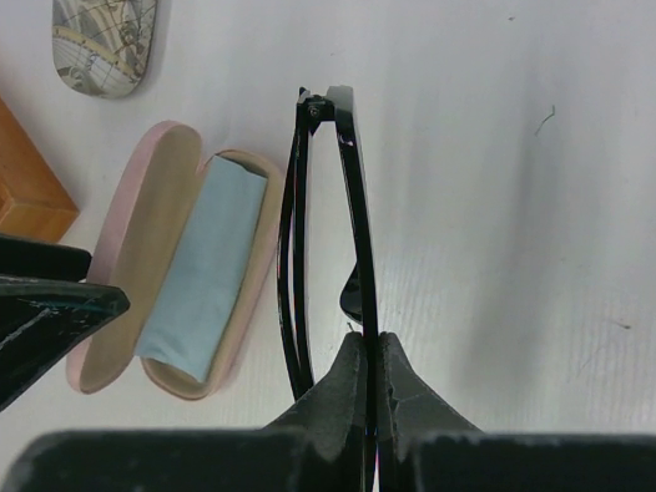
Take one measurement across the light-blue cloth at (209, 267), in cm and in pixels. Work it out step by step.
Physical span: about 13.9 cm
Edges: (170, 364), (248, 171)
Span in pixels = sqrt((248 - 170)^2 + (364 - 171)^2) = 208 px
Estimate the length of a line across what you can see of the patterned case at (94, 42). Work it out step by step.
Physical span: about 6.1 cm
Edges: (53, 42), (150, 42)
Span in pixels = 150 - 53 = 97 px
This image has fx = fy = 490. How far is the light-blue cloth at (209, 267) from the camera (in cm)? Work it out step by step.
Depth = focal length * physical span / span in pixels = 490 * 13.9 / 208 = 32.7 cm
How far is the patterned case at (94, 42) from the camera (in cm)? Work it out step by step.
Depth = focal length * physical span / span in pixels = 490 * 6.1 / 97 = 30.8 cm
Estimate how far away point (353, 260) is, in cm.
28.4
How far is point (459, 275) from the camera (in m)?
0.26
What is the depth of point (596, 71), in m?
0.24
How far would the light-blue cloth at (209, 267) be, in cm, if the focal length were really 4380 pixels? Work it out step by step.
Depth = focal length * physical span / span in pixels = 4380 * 13.9 / 208 = 292.7 cm
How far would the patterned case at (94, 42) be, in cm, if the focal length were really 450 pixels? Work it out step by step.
Depth = focal length * physical span / span in pixels = 450 * 6.1 / 97 = 28.3 cm
